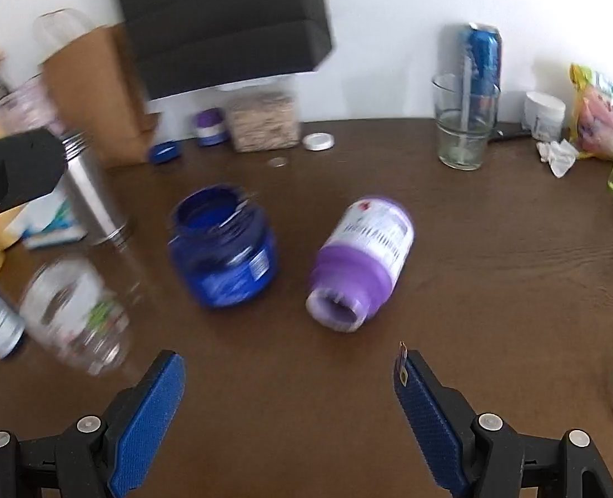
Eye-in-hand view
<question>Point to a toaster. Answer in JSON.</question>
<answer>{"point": null}</answer>
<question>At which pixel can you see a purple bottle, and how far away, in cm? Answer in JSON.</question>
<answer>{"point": [361, 263], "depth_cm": 23.2}</answer>
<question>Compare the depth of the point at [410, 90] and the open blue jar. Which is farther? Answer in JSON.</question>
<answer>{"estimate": "point at [410, 90]"}</answer>
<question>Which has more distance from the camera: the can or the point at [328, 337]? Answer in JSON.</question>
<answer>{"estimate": "can"}</answer>
